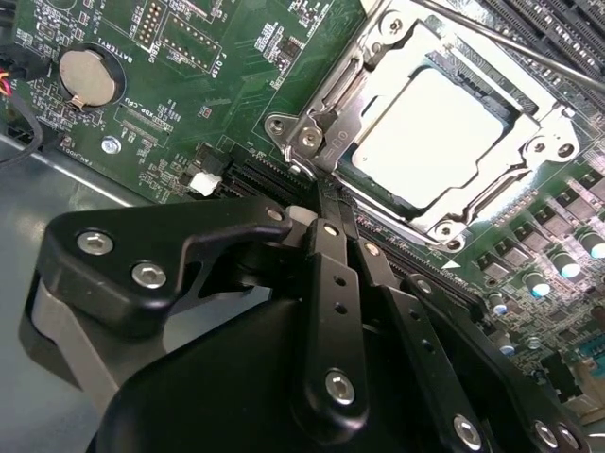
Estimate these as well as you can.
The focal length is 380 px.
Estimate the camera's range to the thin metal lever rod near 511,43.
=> 120 millimetres
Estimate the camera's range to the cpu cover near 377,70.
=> 123 millimetres
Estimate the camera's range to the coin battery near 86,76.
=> 133 millimetres
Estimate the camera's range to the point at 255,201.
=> 111 millimetres
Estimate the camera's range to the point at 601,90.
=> 125 millimetres
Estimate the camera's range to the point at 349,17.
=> 121 millimetres
